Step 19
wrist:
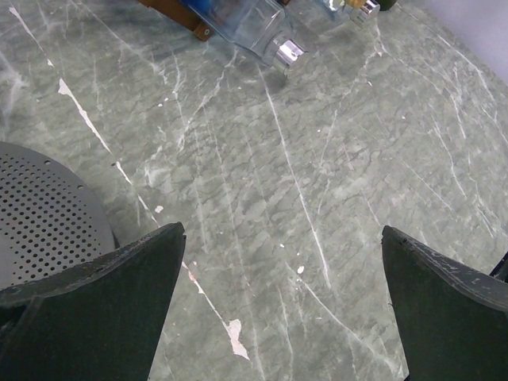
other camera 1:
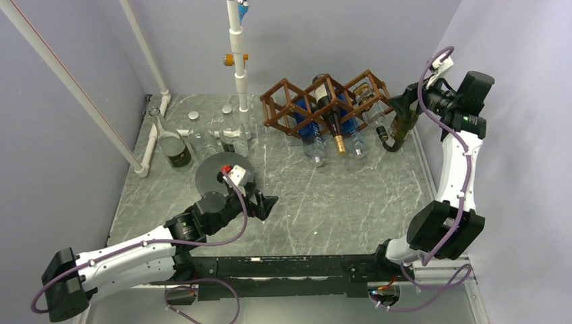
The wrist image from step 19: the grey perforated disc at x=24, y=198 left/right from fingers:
left by 6.8 in
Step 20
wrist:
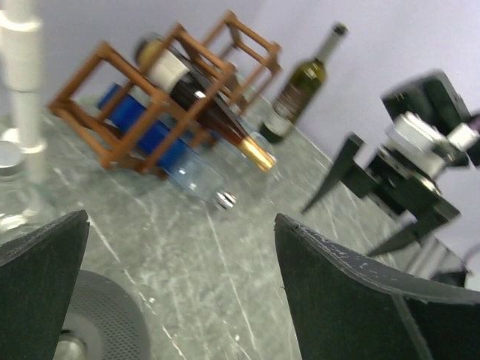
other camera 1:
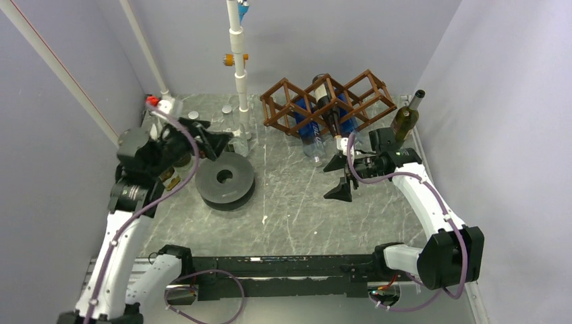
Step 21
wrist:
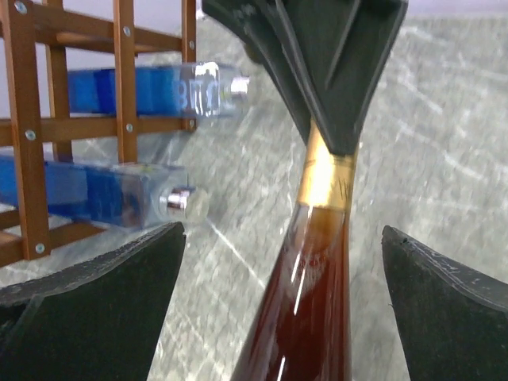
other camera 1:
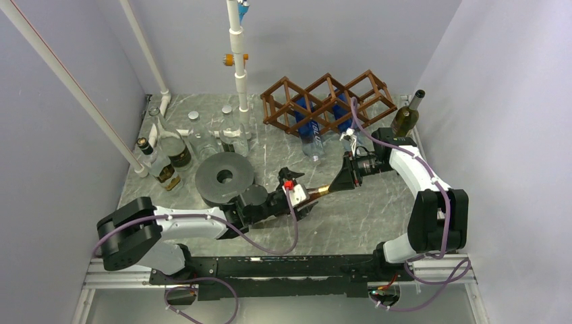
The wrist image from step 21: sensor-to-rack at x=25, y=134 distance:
11.5 in
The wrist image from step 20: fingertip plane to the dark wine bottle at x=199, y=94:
14.9 in
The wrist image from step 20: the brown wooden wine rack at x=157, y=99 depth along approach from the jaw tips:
10.3 in
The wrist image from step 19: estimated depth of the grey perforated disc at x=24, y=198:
8.8 in
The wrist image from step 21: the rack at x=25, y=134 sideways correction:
left by 9.0 in
